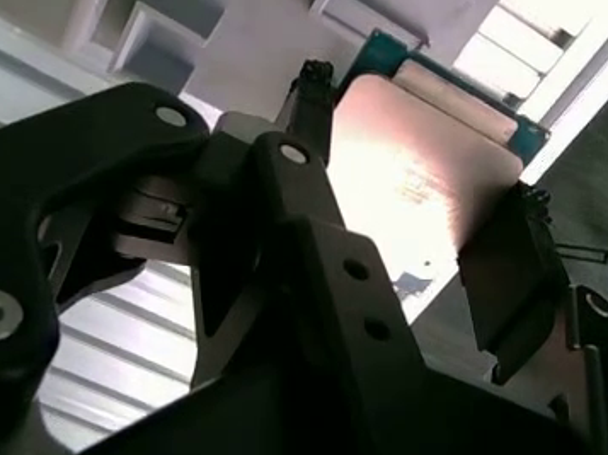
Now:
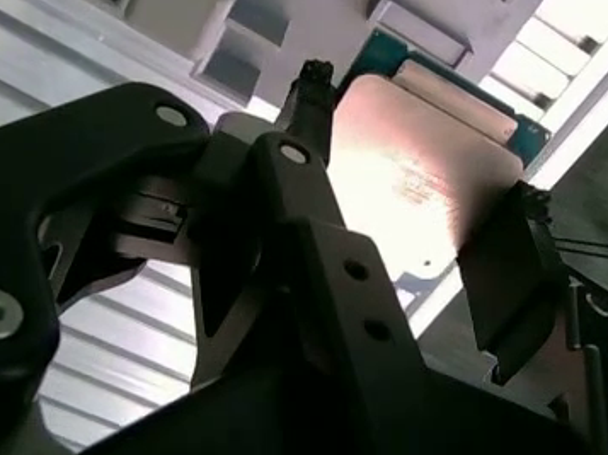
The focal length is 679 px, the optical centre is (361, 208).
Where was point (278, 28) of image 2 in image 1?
[207, 18]
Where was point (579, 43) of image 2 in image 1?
[551, 36]
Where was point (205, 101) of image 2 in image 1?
hidden
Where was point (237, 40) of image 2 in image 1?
[160, 31]
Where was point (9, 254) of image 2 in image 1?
on the gripper
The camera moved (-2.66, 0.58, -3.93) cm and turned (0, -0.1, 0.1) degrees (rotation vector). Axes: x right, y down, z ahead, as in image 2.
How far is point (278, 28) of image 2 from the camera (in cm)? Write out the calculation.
In image 1: (207, 18)
Lens distortion: small
With the camera's turn undone = (207, 18) rotated by (0, 0.1, -0.1) degrees = (208, 18)
Disparity in x = 208 − 278 = -70 px
Pixels from centre = 208 − 361 = -153 px
Depth = (focal length × move right − pixels from centre × move ahead) / disparity = (679 × (-2.66) − (-153) × (-3.93)) / (-70) = (-1806.14 − 601.29) / (-70) = -2407.43 / (-70) = 34.4 cm
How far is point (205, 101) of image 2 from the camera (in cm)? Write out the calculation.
In image 1: hidden, so can't triangulate
Estimated depth ≈ 39.5 cm
